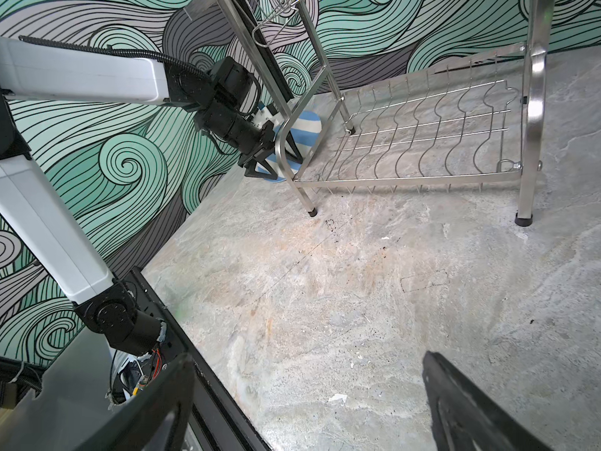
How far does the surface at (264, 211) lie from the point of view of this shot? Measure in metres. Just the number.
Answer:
0.57
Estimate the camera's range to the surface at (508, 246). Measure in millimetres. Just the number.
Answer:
287
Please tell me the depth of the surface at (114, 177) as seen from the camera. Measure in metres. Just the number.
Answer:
0.66
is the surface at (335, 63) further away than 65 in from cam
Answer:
No
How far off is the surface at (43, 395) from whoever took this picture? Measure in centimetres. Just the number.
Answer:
57
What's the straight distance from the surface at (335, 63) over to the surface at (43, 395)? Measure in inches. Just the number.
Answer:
41
